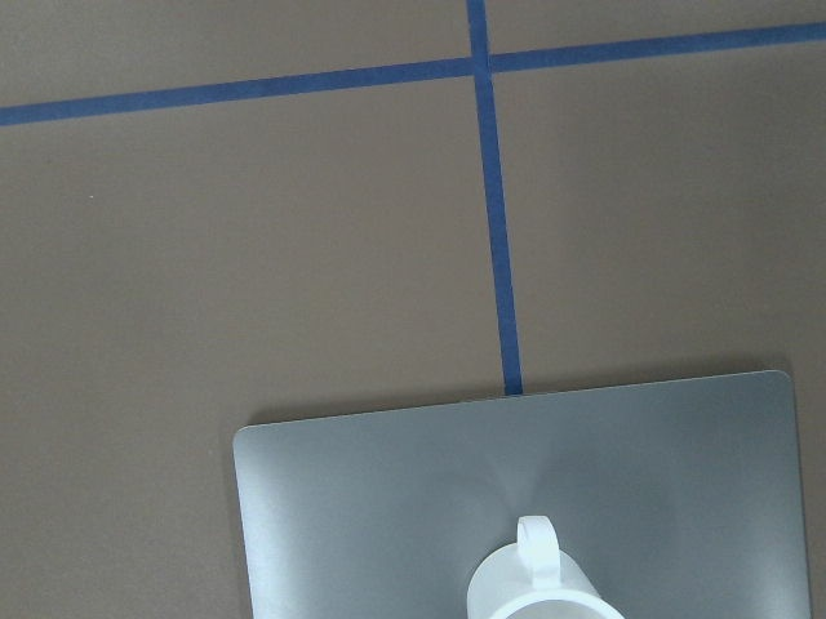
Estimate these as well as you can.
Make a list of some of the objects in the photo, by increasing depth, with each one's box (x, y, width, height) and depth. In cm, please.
- white mug: [467, 516, 156, 103]; 27.7 cm
- gray laptop: [235, 371, 576, 248]; 33.3 cm

